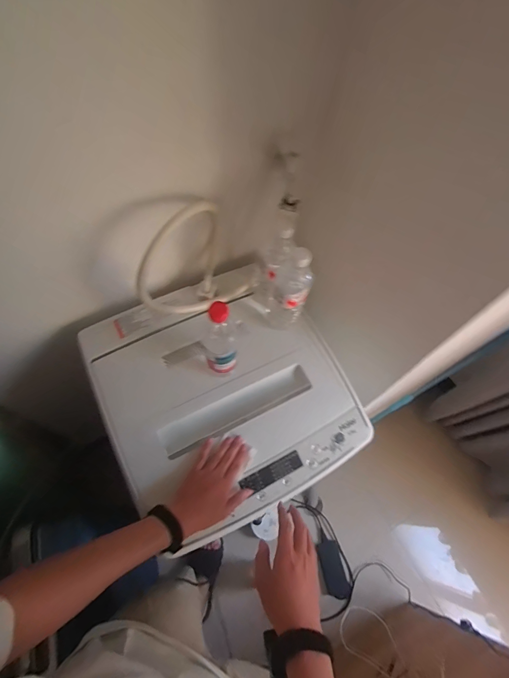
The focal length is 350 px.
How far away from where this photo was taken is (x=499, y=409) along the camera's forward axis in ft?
4.18

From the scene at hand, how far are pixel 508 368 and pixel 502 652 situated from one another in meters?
0.75

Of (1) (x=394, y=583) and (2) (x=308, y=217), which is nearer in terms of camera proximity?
(2) (x=308, y=217)

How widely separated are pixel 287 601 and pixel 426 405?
4.388 feet

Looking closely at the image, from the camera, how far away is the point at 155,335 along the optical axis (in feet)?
2.53

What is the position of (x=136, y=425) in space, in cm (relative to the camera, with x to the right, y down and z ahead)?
(-22.9, 16.9, 68.0)

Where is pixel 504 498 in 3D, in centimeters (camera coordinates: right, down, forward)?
(100.5, 64.0, 140.9)

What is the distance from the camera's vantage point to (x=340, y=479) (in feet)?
5.12

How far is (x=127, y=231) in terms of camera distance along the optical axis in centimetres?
71.2

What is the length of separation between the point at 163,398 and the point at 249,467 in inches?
8.67

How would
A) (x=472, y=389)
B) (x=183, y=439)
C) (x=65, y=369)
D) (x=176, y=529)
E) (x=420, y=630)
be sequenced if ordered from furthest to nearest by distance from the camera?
(x=472, y=389) → (x=420, y=630) → (x=65, y=369) → (x=183, y=439) → (x=176, y=529)

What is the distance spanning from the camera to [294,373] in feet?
2.47

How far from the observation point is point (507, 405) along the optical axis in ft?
4.06

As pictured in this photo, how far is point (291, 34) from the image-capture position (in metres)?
0.54

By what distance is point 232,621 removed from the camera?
1.08 meters

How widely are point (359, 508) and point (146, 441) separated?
117.6 cm

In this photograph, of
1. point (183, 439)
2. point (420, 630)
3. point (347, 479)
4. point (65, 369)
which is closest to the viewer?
point (183, 439)

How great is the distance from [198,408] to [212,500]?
0.568ft

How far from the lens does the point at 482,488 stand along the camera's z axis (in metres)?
1.49

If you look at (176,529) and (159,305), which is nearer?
(176,529)

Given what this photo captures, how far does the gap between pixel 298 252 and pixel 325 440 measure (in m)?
0.38

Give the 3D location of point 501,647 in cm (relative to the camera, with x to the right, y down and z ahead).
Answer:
(59.9, 74.8, 84.9)

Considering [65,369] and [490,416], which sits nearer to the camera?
[65,369]
